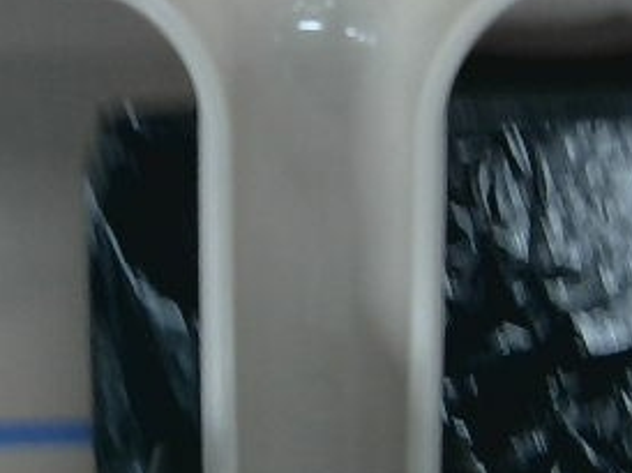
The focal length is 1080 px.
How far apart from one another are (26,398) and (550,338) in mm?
174

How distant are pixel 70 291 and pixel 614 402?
0.17 m

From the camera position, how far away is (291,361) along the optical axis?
0.494 feet

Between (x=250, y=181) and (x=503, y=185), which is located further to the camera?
(x=503, y=185)

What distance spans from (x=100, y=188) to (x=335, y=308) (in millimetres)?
161

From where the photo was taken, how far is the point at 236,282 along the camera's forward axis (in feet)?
0.48

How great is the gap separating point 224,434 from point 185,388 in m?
0.17

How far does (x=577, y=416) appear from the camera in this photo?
0.33 metres

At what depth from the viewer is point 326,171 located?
0.15 meters

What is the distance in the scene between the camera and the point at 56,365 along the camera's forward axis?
0.36m

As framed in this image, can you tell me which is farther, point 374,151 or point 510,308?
point 510,308

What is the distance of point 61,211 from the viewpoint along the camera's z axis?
34.6 cm

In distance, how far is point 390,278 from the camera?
149 millimetres

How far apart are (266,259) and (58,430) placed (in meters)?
0.24

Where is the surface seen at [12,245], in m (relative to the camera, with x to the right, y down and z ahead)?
(-0.100, 0.003, 0.348)

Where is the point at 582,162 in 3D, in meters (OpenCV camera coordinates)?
(0.075, -0.021, 0.310)

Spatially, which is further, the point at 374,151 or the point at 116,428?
the point at 116,428

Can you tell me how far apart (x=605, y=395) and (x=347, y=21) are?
0.21m

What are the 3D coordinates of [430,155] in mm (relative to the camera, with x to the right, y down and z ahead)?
(15, -11, 146)

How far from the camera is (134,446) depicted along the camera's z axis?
31.7 cm

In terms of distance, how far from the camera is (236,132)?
147 millimetres
